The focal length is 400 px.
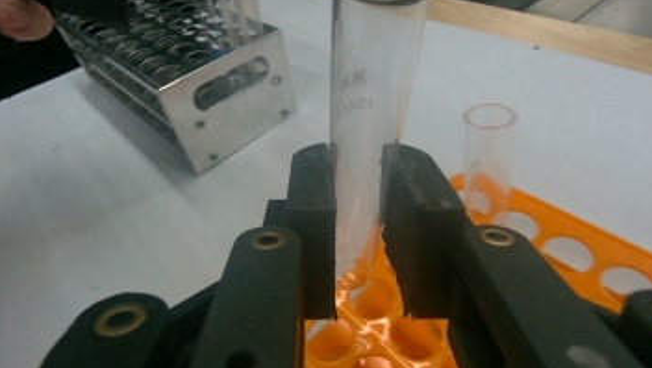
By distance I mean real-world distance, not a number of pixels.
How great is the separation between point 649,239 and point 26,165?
0.453 metres

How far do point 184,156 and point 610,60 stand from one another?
15.22 inches

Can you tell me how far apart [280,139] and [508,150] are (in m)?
0.217

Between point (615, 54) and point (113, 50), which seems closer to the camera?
point (113, 50)

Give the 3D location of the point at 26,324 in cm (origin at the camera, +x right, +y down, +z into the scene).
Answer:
(-17.4, 8.2, 23.4)

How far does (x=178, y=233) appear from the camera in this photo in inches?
10.46

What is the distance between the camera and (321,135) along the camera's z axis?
31.7cm

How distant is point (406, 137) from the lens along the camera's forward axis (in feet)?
0.986

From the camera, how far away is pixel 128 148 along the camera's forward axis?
0.343 m

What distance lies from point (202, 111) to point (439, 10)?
0.349 meters

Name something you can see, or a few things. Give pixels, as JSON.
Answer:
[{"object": "clear glass test tube", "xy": [373, 100]}]

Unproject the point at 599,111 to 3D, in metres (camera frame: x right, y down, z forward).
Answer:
(0.197, -0.052, 0.286)

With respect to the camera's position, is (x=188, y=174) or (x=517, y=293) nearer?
(x=517, y=293)

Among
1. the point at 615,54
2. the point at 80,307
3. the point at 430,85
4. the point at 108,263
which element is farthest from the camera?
the point at 615,54

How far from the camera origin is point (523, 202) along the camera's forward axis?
180 millimetres

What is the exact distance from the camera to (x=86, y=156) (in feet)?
1.126

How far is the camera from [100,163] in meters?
0.333

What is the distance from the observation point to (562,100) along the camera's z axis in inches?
11.86
